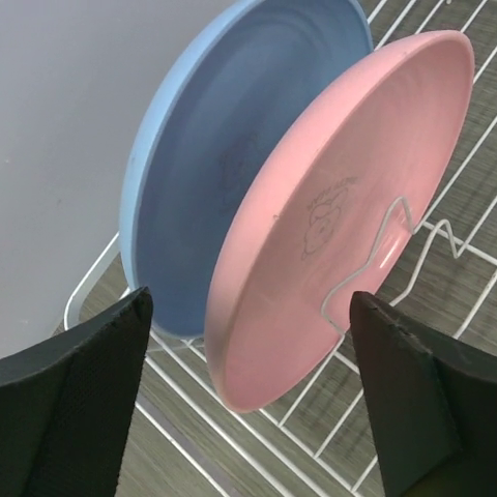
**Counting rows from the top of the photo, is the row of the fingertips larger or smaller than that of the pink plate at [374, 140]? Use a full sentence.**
The row number is larger for the fingertips.

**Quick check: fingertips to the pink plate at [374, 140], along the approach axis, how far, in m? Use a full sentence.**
Looking down the gripper's axis, the fingertips are behind the pink plate at [374, 140] by 0.081 metres.

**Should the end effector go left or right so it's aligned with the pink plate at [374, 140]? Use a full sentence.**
Compared with the jaws, the pink plate at [374, 140] is off to the right.

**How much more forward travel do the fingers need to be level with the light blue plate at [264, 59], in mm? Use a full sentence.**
In the pointing direction, the distance still to close between the jaws and the light blue plate at [264, 59] is 106 millimetres.

